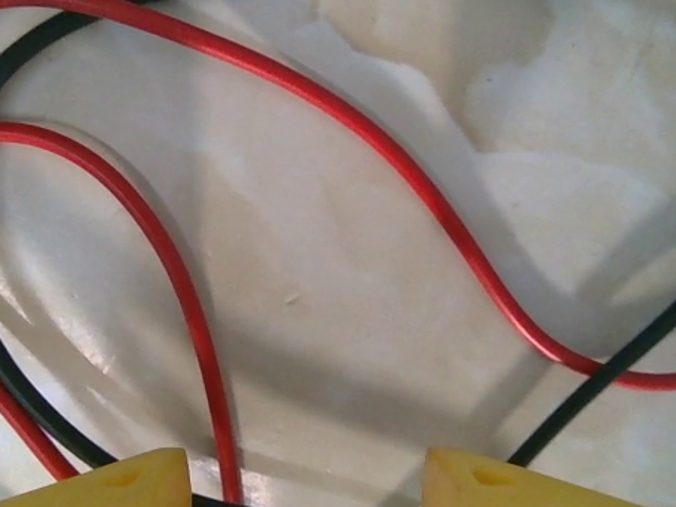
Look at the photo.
Depth reading at point [156, 85]?
(A) 2.8 centimetres (B) 5.1 centimetres (C) 9.1 centimetres (D) 16.3 centimetres
(C)
At what distance from the camera does point [91, 329] appear?
(A) 9.7 centimetres (B) 32.8 centimetres (C) 17.9 centimetres
(A)
Between point [39, 317] and point [434, 229], how far is it?
(A) 16.9 centimetres (B) 6.9 centimetres (C) 10.8 centimetres
(B)
Tell me the distance from the camera to point [39, 317].
(A) 9.6 centimetres (B) 6.5 centimetres
(A)
How far does the camera sit from point [73, 463]?
(A) 10.2 centimetres (B) 6.0 centimetres
(A)
Find the distance between point [434, 229] and the camera.
(A) 21.7 centimetres (B) 10.1 centimetres
(B)
So is point [351, 199] further from the camera than 6 centimetres, would you say?
(A) No (B) Yes
(B)
Tell me the distance from the camera to point [603, 202].
(A) 14.6 centimetres (B) 10.3 centimetres
(B)
